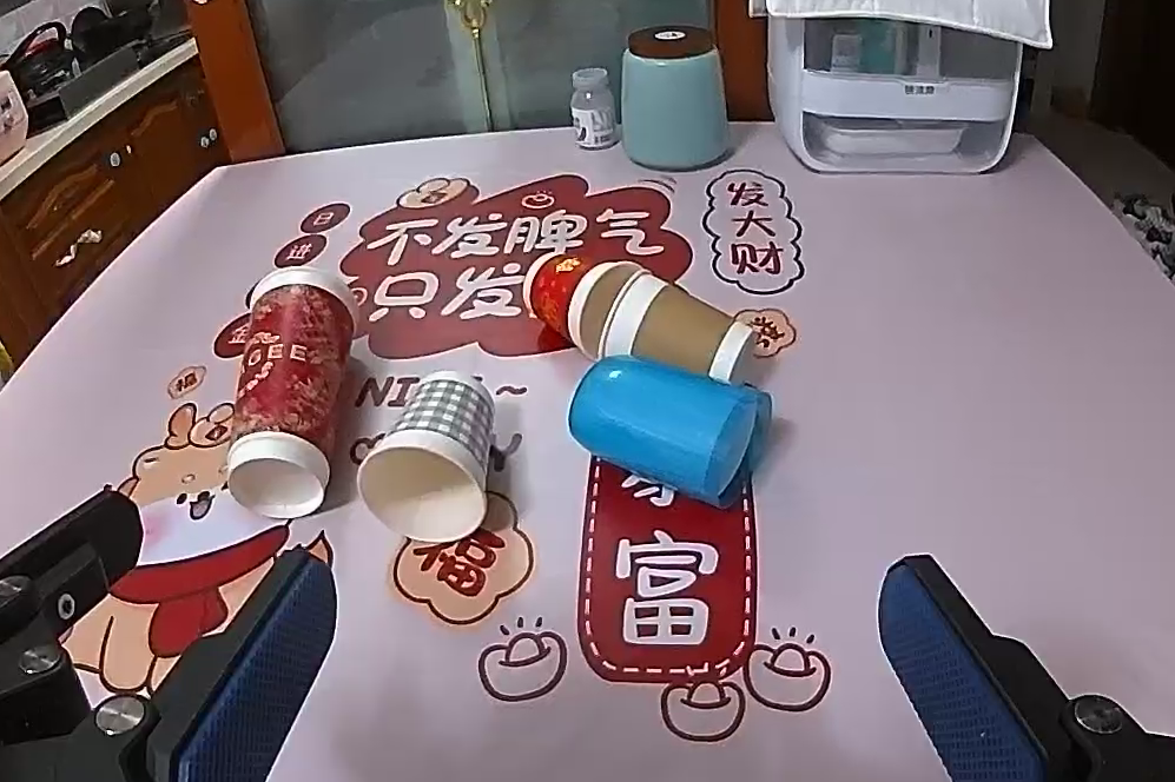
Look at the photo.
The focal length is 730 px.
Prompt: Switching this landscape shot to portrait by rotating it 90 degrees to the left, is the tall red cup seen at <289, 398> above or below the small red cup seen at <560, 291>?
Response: below

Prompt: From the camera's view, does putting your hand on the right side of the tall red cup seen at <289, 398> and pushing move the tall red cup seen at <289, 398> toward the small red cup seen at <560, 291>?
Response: no

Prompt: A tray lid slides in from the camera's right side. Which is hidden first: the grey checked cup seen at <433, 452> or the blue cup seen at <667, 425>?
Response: the blue cup

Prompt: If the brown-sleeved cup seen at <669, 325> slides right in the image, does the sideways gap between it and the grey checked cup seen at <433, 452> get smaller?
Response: no

